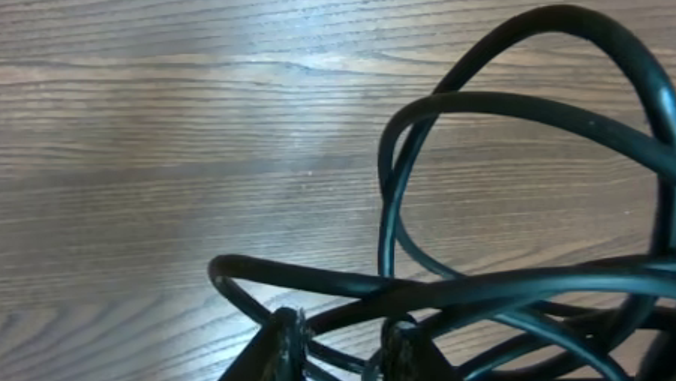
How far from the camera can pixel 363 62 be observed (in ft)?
1.13

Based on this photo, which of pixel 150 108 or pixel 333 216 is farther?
pixel 333 216

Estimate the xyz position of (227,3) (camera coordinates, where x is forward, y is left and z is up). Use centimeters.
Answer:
(31.7, 7.3, 12.4)

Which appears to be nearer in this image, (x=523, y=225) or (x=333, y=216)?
(x=333, y=216)

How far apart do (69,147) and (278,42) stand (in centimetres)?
15.2

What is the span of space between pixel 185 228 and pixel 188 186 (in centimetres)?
3.0

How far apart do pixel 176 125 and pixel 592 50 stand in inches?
12.88

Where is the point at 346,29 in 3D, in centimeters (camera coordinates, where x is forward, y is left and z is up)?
(33.7, -0.6, 11.4)

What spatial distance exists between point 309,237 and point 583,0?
28.4cm

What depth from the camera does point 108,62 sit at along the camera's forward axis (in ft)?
1.02

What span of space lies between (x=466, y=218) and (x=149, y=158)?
0.794 ft

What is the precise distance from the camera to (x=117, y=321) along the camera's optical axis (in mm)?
348

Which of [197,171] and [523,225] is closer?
[197,171]

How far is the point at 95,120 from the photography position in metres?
0.32

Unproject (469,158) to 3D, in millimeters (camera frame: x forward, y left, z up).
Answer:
(379, -104, 26)

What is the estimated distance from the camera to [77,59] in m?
0.31

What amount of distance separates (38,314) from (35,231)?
58 millimetres

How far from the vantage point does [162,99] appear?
0.32 m

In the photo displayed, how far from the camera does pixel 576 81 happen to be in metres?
0.39

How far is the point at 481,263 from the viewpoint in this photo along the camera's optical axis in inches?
15.85

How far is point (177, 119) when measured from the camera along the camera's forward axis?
1.072 feet
